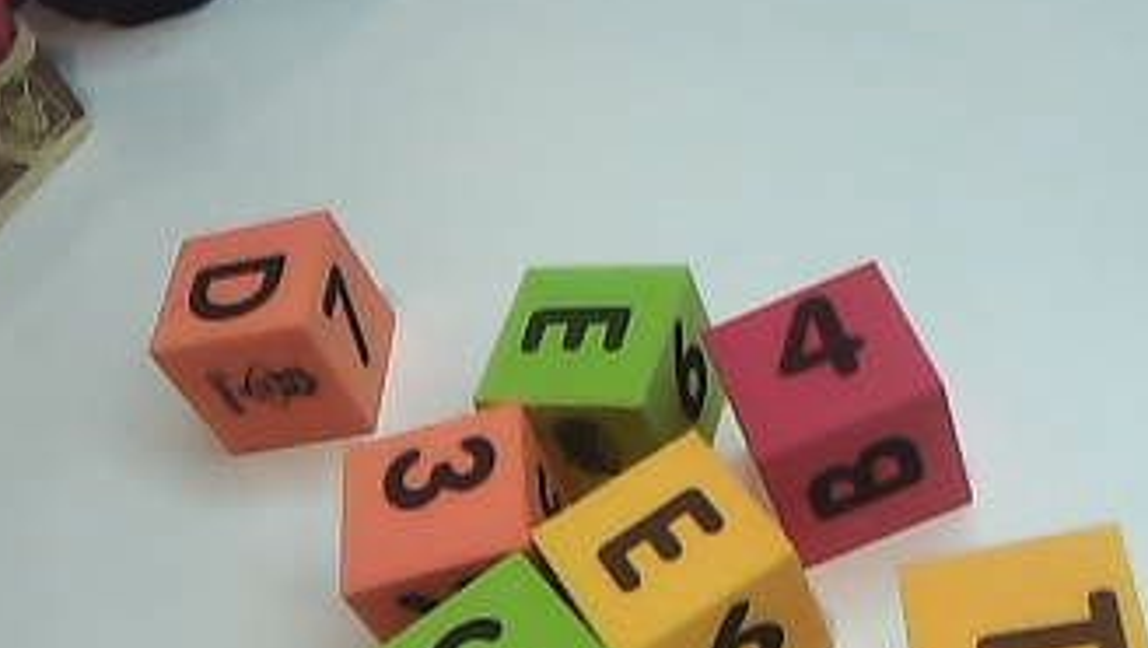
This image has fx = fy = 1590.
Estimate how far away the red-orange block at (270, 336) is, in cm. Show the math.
True size: about 7.7 cm
Edges: (157, 360), (390, 311)
Size in pixels = sqrt((390 - 157)^2 + (360 - 311)^2) = 238 px
Distance = focal length * true size / size in pixels = 1590 * 7.7 / 238 = 51.4 cm
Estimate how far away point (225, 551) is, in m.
0.495
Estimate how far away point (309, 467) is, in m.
0.507
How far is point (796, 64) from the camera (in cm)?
55.7
